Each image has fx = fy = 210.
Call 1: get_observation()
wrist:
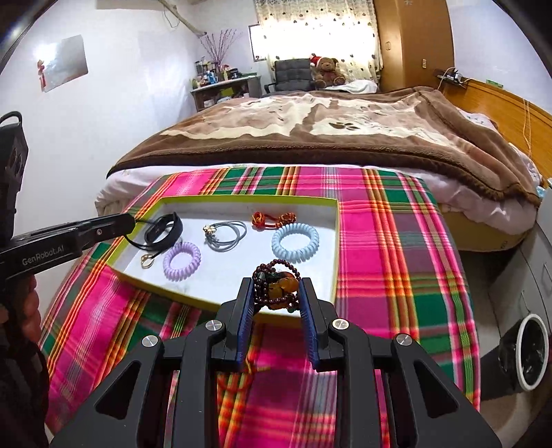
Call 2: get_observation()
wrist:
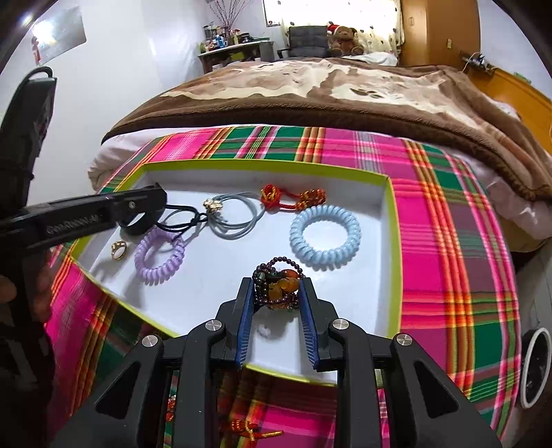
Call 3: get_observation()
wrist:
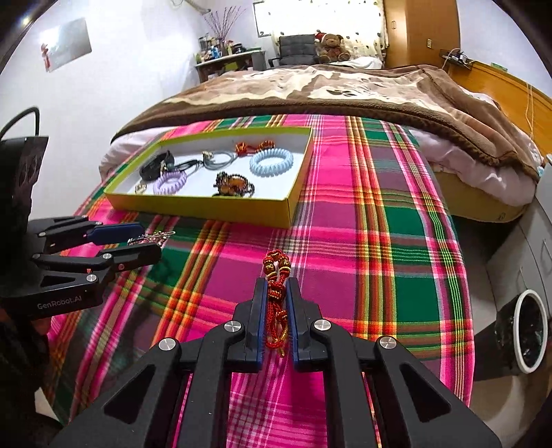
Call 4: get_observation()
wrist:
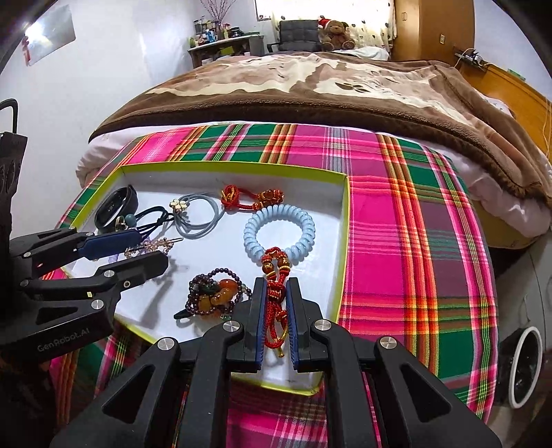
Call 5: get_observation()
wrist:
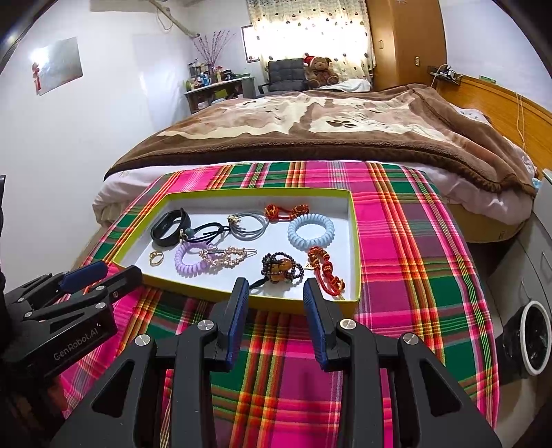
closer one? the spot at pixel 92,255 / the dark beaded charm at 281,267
The dark beaded charm at 281,267 sits closer.
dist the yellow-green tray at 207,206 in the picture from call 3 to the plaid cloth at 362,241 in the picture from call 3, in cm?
That's roughly 14.0 cm.
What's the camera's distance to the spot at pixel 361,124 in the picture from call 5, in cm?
I'd say 76.7 cm.
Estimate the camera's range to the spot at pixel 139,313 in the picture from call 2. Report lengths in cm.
10.3 cm from the camera.
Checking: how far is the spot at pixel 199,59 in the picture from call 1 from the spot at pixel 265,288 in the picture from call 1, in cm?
Around 299.6 cm.
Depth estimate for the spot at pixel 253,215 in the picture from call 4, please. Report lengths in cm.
It's 17.0 cm away.
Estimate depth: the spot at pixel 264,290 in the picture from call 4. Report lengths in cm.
Roughly 10.7 cm from the viewpoint.
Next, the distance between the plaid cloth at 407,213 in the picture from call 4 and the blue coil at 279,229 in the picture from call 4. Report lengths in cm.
About 11.7 cm apart.
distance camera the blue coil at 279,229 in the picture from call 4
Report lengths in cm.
16.7 cm, roughly.
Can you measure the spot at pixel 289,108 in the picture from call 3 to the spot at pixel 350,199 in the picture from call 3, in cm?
It comes to 39.9 cm.
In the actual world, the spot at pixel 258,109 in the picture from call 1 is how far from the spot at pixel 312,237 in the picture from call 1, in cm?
Best guess: 112.1 cm.
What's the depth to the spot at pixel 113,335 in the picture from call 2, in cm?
12.3 cm or so.
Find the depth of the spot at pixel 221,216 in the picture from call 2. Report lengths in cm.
Looks like 18.5 cm.
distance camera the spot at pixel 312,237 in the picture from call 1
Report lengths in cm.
It's roughly 23.7 cm from the lens.
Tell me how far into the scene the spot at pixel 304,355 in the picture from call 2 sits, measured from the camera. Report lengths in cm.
The camera is 10.9 cm from the spot at pixel 304,355 in the picture from call 2.
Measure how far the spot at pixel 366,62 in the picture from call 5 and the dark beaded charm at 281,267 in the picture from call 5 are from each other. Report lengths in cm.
About 266.7 cm.
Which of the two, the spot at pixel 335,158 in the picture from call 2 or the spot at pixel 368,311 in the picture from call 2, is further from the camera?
The spot at pixel 335,158 in the picture from call 2 is farther.
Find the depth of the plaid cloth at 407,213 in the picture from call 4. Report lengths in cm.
Looks like 16.5 cm.
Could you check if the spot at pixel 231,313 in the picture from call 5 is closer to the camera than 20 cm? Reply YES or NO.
YES
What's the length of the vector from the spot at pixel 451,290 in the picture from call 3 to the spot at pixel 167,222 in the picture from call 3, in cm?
Around 28.2 cm, point to point.
